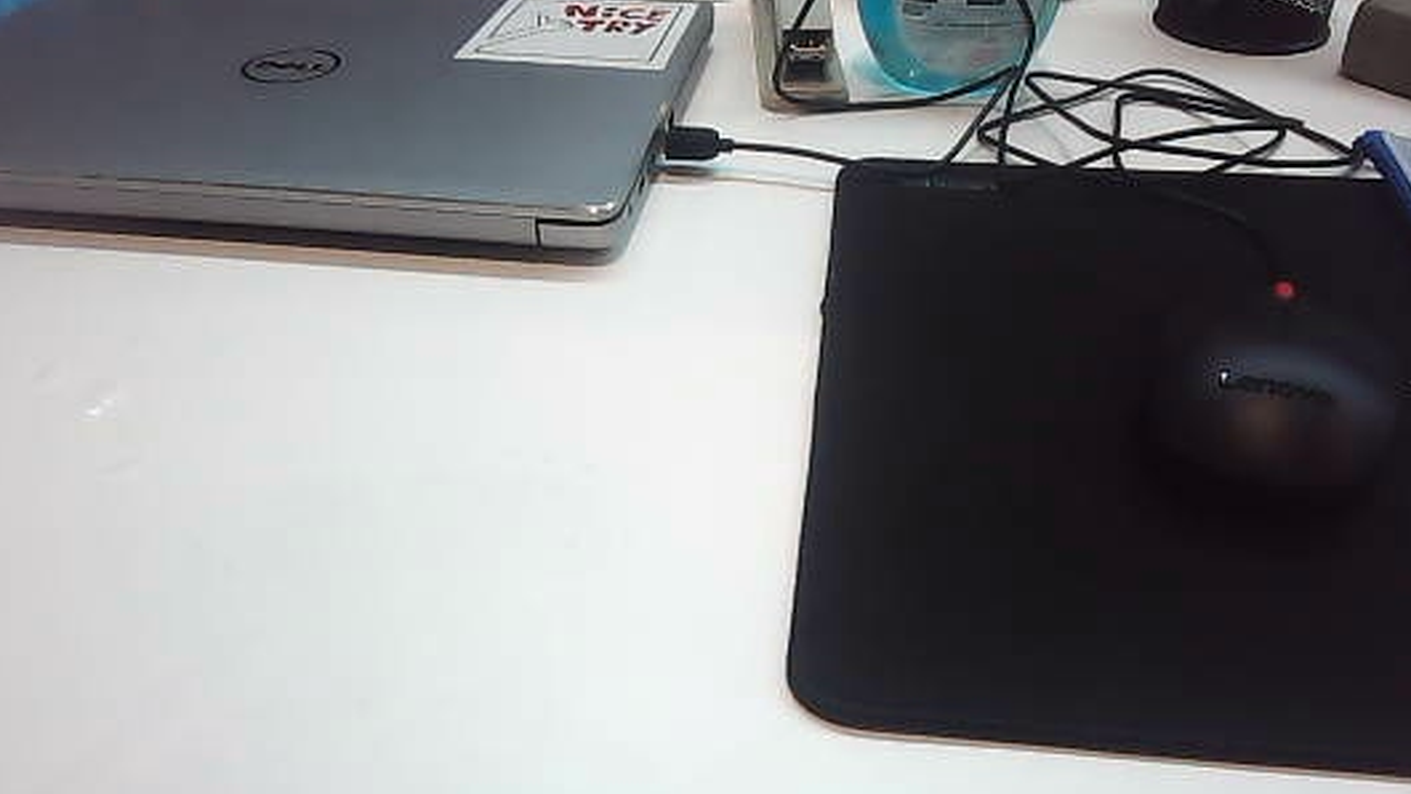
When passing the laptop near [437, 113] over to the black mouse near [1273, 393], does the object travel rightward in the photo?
yes
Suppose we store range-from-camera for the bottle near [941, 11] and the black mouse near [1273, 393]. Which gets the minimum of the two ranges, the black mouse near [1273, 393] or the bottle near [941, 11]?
the black mouse
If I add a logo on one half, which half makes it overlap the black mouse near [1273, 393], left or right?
right
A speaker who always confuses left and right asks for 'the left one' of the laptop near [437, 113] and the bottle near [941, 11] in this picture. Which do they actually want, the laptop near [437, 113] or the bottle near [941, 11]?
the bottle
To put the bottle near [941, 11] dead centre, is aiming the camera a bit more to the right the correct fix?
yes
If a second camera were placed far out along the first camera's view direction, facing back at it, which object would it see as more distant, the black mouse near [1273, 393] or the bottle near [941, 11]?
the black mouse
